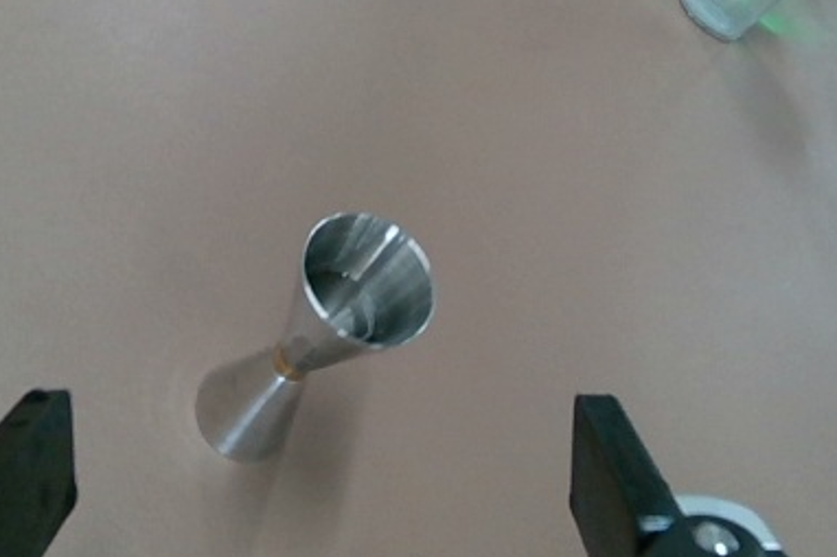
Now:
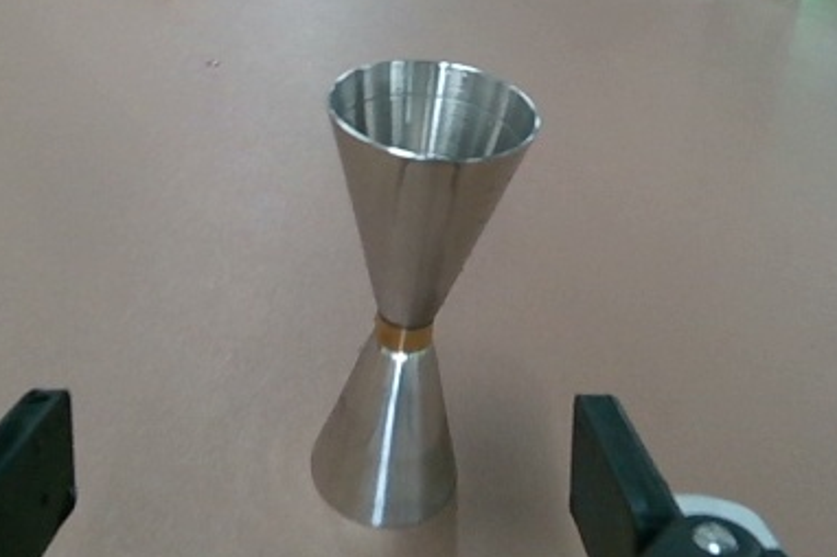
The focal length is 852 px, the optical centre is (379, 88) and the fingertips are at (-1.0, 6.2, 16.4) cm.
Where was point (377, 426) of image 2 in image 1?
[249, 405]
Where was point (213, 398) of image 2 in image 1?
[142, 323]
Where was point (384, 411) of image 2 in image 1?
[257, 399]
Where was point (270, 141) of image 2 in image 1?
[245, 80]
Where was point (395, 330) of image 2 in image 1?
[286, 365]
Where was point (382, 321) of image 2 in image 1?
[280, 353]
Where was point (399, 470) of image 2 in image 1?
[252, 431]
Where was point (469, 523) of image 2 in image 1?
[286, 470]
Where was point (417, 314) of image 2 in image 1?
[303, 362]
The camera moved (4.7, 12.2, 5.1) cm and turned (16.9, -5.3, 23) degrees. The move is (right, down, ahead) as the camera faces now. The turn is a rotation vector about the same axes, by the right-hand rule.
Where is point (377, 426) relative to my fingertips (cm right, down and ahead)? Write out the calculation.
In image 1: (249, 405)
Lens distortion: small
Corrected for the turn = (249, 405) rotated by (-16.9, 5.3, -23) degrees = (525, 745)
Parallax in y = 745 - 426 = 319 px
Pixels from centre = 745 - 88 = 657 px
Depth = (focal length * move down - pixels from centre * move ahead) / parallax = (852 * 12.2 - 657 * 5.1) / 319 = (10394.4 - 3350.7) / 319 = 7043.7 / 319 = 22.1 cm
Right of the camera = (x - centre x) * depth / focal length = (377 - 379) * 22.1 / 852 = -0.1 cm
Down from the camera = (y - centre y) * depth / focal length = (426 - 88) * 22.1 / 852 = 8.8 cm
From the fingertips = (right, down, depth) - fingertips = (-0.1, 8.8, 22.1) - (-1.0, 6.2, 16.4) = (0.9, 2.6, 5.7) cm
Would closing now pinch that exact spot? no
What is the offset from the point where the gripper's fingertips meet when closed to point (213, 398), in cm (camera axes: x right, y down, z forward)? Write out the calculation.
In image 1: (142, 323)
Lens distortion: small
Corrected for the turn = (142, 323) rotated by (-16.9, 5.3, -23) degrees = (373, 686)
Parallax in y = 686 - 398 = 288 px
Pixels from centre = 686 - 88 = 598 px
Depth = (focal length * move down - pixels from centre * move ahead) / parallax = (852 * 12.2 - 598 * 5.1) / 288 = (10394.4 - 3049.8) / 288 = 7344.6 / 288 = 25.5 cm
Right of the camera = (x - centre x) * depth / focal length = (213 - 379) * 25.5 / 852 = -5.0 cm
Down from the camera = (y - centre y) * depth / focal length = (398 - 88) * 25.5 / 852 = 9.3 cm
From the fingertips = (right, down, depth) - fingertips = (-5.0, 9.3, 25.5) - (-1.0, 6.2, 16.4) = (-4.0, 3.1, 9.1) cm
Would closing now pinch that exact spot? no
